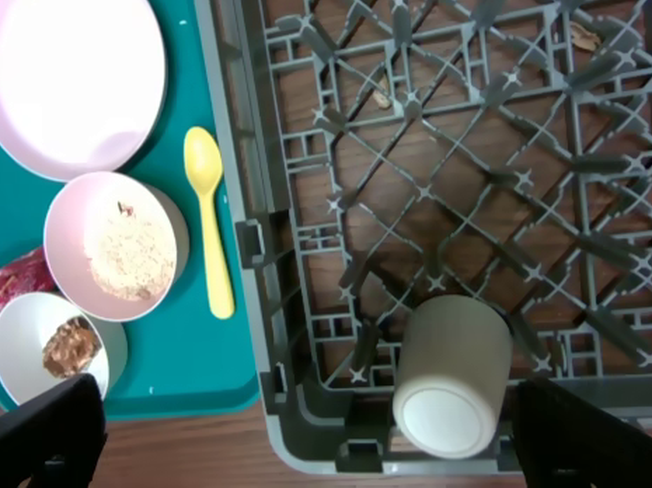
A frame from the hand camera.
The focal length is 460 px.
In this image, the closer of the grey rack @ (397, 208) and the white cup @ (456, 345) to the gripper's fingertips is the white cup.
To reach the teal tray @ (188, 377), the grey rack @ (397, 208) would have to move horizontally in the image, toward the left.
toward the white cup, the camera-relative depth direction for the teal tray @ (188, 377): closer
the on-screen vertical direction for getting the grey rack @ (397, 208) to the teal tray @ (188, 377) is down
